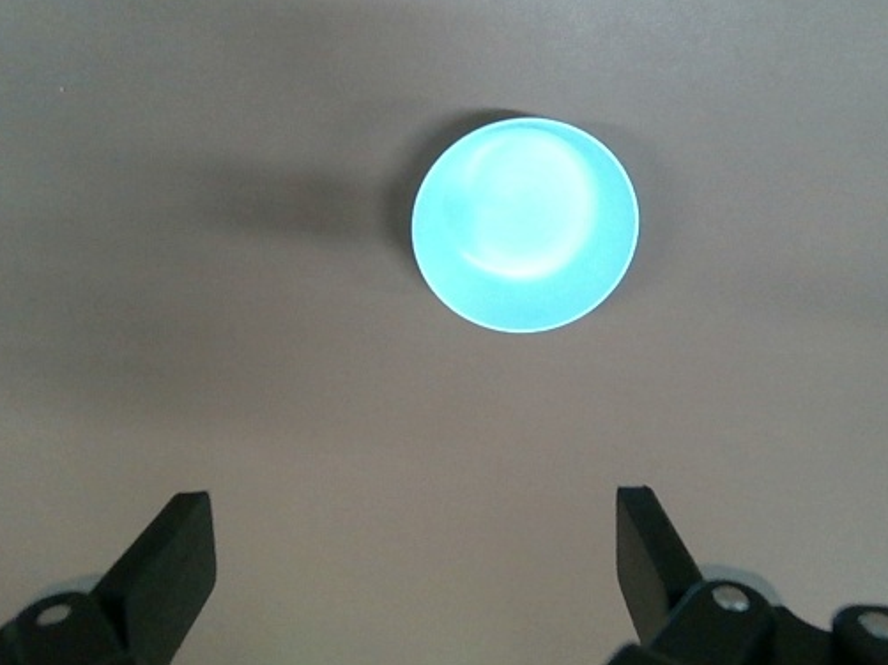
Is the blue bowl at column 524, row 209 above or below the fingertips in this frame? In the frame, the blue bowl at column 524, row 209 is above the fingertips.
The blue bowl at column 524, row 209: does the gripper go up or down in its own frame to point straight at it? The gripper should go up.
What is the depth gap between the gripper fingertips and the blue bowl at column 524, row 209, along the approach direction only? 0.241 meters or so.
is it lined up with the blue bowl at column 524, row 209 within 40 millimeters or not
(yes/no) no
